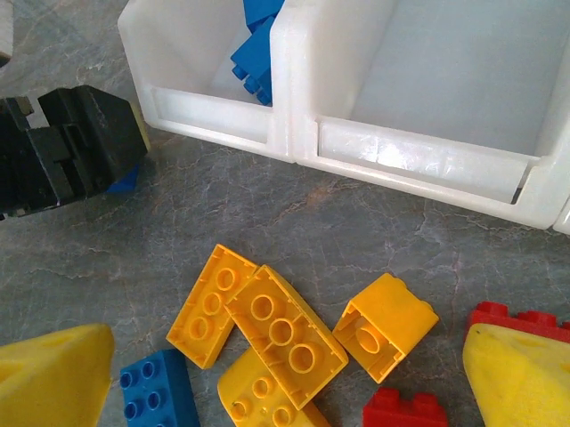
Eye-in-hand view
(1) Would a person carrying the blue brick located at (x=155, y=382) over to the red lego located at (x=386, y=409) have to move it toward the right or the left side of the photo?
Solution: Right.
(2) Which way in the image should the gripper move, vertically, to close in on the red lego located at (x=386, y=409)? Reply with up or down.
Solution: Down.
